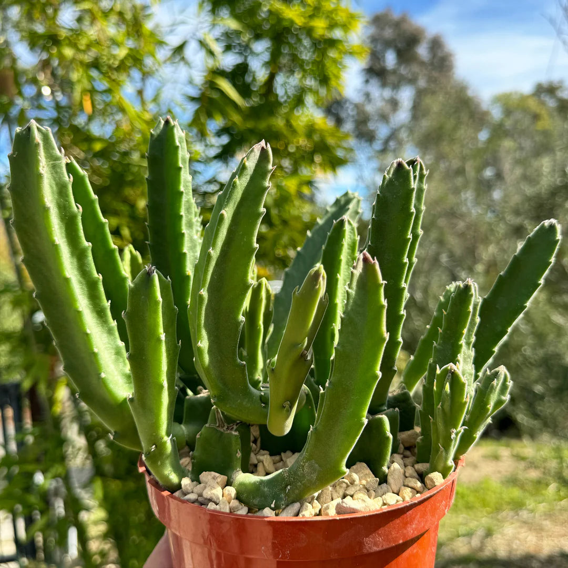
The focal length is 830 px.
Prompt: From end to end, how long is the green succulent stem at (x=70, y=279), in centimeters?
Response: 16.1 centimeters.

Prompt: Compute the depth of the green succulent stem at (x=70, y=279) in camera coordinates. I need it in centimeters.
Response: 39.6 centimeters.

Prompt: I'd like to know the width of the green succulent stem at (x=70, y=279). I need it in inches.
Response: 1.2 inches.

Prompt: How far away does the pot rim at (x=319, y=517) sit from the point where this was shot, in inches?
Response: 14.6 inches.

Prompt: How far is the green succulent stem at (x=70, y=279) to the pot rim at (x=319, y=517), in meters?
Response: 0.161 meters.

